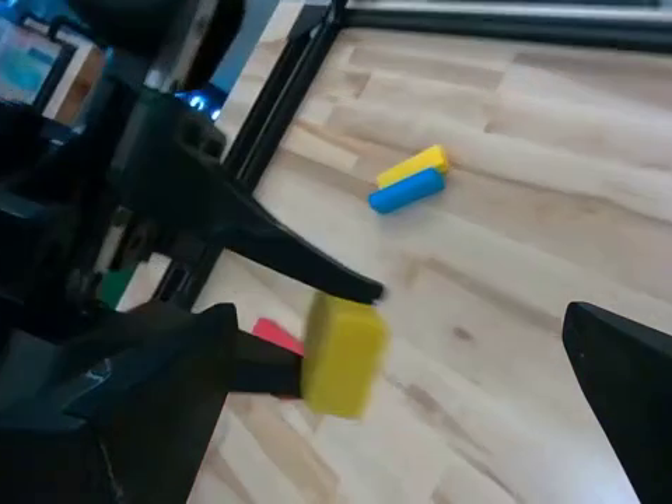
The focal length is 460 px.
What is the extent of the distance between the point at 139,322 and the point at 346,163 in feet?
1.404

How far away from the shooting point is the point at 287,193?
59.2 centimetres

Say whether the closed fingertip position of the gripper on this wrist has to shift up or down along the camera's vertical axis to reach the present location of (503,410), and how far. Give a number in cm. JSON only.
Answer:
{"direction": "down", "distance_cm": 10.7}

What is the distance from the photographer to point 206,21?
141 mm

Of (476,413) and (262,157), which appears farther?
(262,157)

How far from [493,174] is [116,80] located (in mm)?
354

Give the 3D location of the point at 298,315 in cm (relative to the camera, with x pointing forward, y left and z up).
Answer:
(51.4, 4.0, -7.1)

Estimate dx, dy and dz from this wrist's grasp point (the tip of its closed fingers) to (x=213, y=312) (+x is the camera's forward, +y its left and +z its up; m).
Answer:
(-0.010, 0.044, 0.005)

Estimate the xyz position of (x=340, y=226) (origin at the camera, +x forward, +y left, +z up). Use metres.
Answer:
(0.515, -0.006, 0.029)

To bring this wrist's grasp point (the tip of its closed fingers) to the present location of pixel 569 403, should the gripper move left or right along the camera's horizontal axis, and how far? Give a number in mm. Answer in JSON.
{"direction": "right", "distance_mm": 151}

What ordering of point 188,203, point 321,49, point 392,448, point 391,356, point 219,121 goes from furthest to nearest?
point 219,121 > point 321,49 > point 391,356 > point 392,448 > point 188,203

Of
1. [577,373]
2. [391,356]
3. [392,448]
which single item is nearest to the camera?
[577,373]

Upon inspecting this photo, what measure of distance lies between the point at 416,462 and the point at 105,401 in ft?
1.197

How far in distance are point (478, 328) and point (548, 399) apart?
0.256ft

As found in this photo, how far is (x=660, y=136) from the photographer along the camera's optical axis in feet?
1.080

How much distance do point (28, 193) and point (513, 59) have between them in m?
0.440

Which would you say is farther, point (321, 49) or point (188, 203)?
point (321, 49)

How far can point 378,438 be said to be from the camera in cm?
40.8

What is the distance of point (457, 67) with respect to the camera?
476 mm

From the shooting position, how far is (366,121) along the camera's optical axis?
0.541m

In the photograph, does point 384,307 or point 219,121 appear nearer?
point 384,307

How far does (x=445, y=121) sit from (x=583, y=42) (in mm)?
141

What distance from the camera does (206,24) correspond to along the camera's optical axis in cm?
13.9

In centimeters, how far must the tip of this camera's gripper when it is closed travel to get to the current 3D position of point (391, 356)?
32.8

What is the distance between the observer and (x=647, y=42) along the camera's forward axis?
1.129 ft

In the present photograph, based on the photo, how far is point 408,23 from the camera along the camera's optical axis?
0.533 metres

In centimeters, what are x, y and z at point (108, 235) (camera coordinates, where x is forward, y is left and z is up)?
(13.8, 6.6, 0.5)
